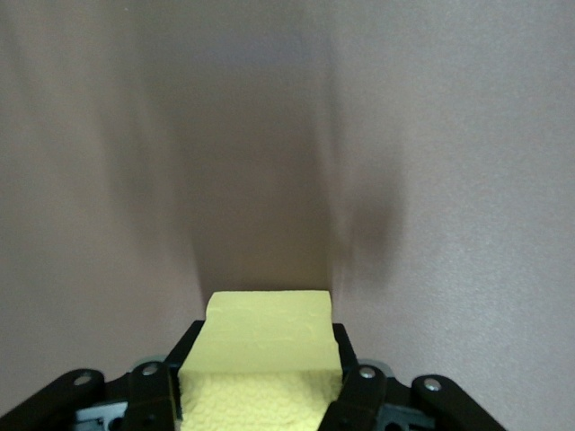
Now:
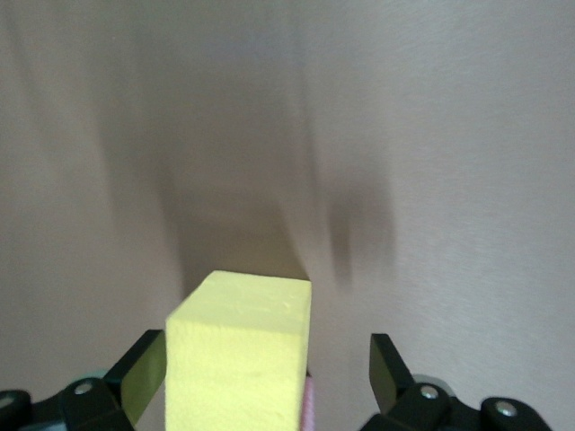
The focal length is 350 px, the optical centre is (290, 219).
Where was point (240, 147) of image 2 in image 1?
[274, 148]
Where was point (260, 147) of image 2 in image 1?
[299, 150]
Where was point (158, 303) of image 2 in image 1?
[173, 316]
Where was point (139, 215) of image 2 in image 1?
[154, 220]
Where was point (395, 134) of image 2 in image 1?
[465, 143]
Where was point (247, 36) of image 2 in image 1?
[289, 13]
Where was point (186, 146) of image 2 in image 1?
[210, 144]
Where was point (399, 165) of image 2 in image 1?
[466, 181]
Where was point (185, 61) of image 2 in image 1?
[212, 41]
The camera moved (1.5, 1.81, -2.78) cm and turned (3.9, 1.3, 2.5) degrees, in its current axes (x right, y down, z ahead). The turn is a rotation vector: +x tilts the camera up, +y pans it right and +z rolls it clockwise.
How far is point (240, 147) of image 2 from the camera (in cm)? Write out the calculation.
Same point in image 1: (274, 148)
Lens distortion: small
Without the rotation = (274, 148) rotated by (-3.9, -1.3, -2.5) degrees = (264, 173)
Parallax in y = 173 - 147 = 26 px
Pixels from centre = 173 - 219 = -46 px
Depth = (focal length × move down - pixels from centre × move ahead) / parallax = (350 × 1.81 - (-46) × (-2.78)) / 26 = (633.5 - 127.88) / 26 = 505.62 / 26 = 19.4 cm
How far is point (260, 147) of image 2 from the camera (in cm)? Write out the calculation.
Same point in image 1: (299, 150)
Lens distortion: small
Without the rotation = (299, 150) rotated by (-3.9, -1.3, -2.5) degrees = (289, 174)
Parallax in x = 289 - 260 = 29 px
Pixels from centre = 289 - 290 = -1 px
Depth = (focal length × move right - pixels from centre × move ahead) / parallax = (350 × 1.5 - (-1) × (-2.78)) / 29 = (525 - 2.78) / 29 = 522.22 / 29 = 18.0 cm
